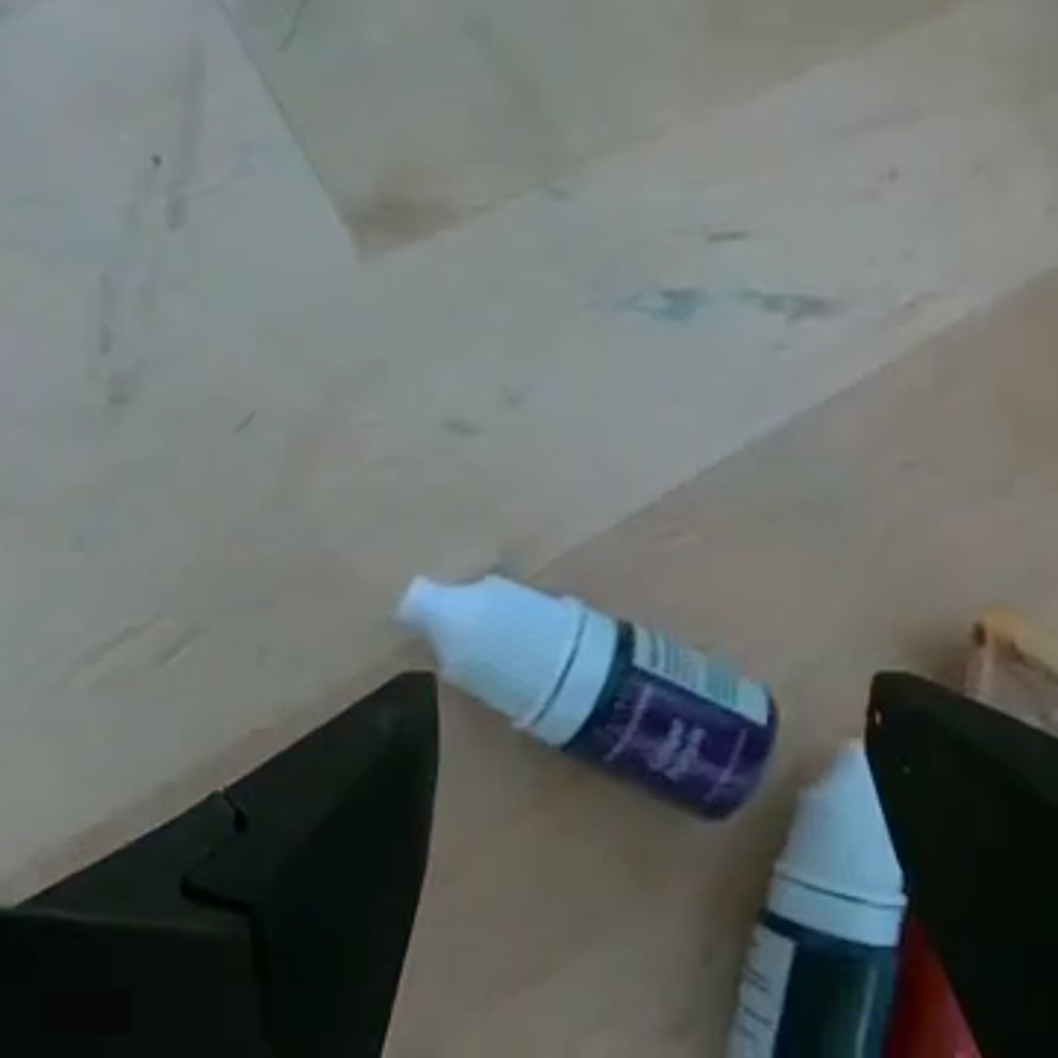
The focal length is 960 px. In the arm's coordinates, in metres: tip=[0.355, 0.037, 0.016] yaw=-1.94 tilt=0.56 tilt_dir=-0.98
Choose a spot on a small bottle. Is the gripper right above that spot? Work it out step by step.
Small bottle: pixel (630, 700)
Where the gripper would land: (624, 700)
Gap right in the image ≈ 0.001 m
Gap up in the image ≈ -0.001 m
Image right, in the arm's axes = (cos(yaw), sin(yaw)) = (cos(-1.94), sin(-1.94)) = (-0.361, -0.933)
Image up, in the arm's axes = (-sin(yaw), cos(yaw)) = (0.933, -0.361)
Move = gap right · image right + gap up · image up = 0.001 · (-0.361, -0.933) + (-0.001) · (0.933, -0.361) = (-0.001, -0.001) m
Target = tip + move = (0.355, 0.037) + (-0.001, -0.001) = (0.354, 0.036) m
Length of the move = √((-0.001)² + (-0.001)²) = 0.001 m
Lined up (within 0.02 m)? 0.001 < 0.02, so yes
